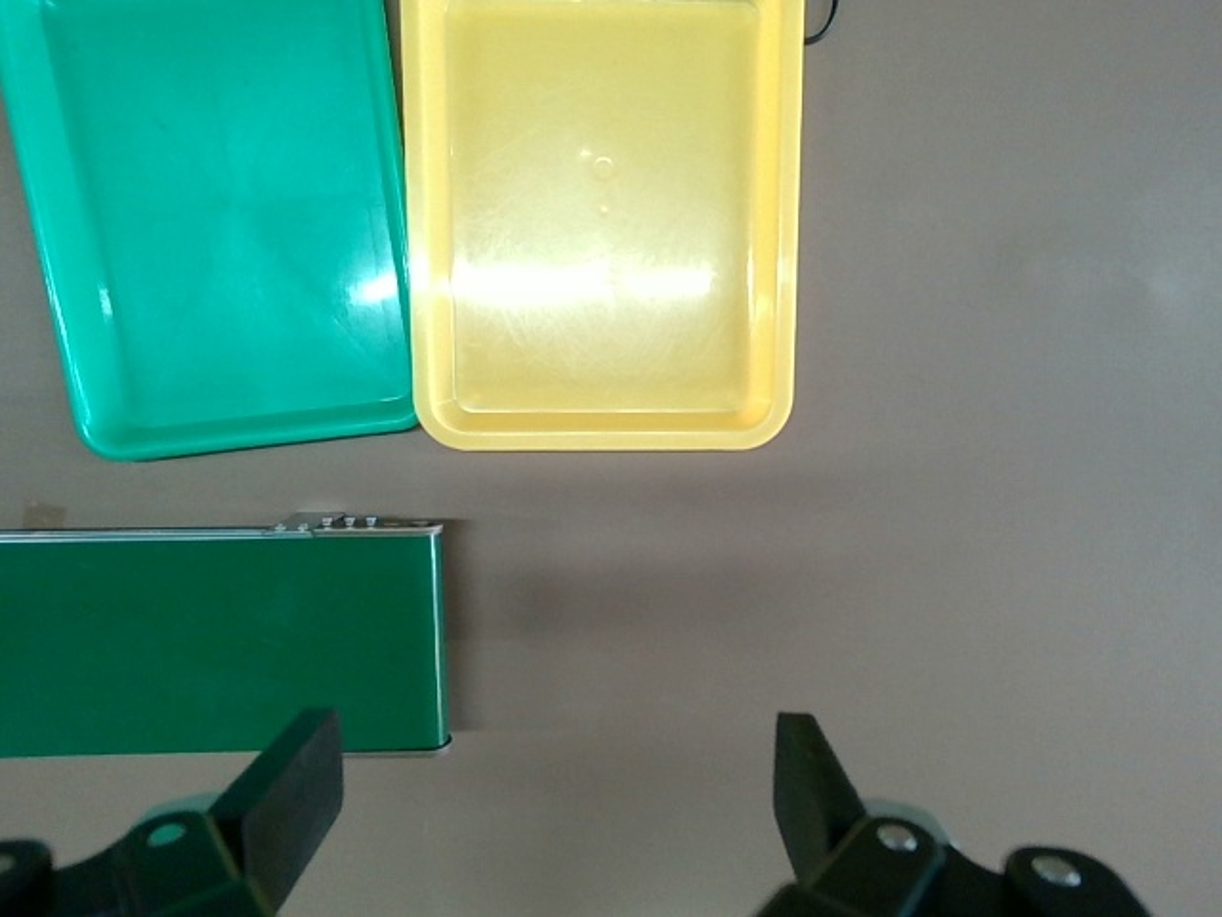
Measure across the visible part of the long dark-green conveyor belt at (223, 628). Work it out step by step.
True span ≈ 15.4 cm
Opposite edges: (222, 527), (225, 751)
Apparent span = √((225 - 222)² + (751 - 527)²) = 224 px
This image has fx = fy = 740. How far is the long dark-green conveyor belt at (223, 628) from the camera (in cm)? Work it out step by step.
Distance = focal length · true span / apparent span = 740 · 15.4 / 224 = 50.9 cm
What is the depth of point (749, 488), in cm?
55.4
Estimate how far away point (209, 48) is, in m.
0.502
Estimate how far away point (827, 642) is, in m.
0.573
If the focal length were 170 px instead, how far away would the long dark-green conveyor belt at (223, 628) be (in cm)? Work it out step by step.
Distance = focal length · true span / apparent span = 170 · 15.4 / 224 = 11.7 cm
